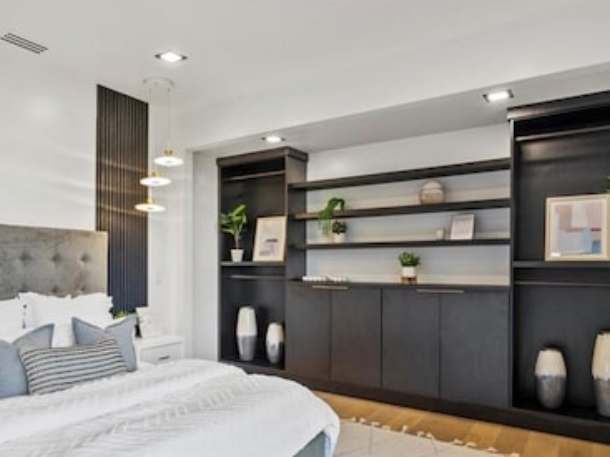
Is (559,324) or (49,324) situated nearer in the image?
(49,324)

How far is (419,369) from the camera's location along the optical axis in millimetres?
3981

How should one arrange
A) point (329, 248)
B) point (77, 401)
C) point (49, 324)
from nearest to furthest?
point (77, 401)
point (49, 324)
point (329, 248)

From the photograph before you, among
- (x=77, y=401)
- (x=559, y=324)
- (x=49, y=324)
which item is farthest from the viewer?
(x=559, y=324)

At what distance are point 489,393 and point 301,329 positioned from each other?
1658mm

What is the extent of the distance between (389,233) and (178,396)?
2825mm

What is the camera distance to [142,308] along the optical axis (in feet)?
14.2

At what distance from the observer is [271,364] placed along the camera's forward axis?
15.8 ft

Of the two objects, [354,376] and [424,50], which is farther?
[354,376]

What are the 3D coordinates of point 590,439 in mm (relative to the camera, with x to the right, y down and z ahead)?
(1894, 1419, 3377)

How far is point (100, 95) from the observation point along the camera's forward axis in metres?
4.07

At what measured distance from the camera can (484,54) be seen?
3367 mm

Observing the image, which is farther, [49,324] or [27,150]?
[27,150]

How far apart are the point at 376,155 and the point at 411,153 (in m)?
0.33

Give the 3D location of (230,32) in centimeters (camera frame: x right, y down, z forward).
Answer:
(-50, -128, 326)

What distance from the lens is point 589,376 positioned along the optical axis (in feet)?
12.3

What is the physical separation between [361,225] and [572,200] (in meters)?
1.71

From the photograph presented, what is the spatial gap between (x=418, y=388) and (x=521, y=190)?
175 centimetres

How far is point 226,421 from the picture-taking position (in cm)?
192

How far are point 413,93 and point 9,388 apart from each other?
310 cm

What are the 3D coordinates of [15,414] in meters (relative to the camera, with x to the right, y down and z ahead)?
(-1.13, 0.73, 1.77)

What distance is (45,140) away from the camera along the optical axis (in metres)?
3.61

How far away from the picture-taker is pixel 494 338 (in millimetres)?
3719
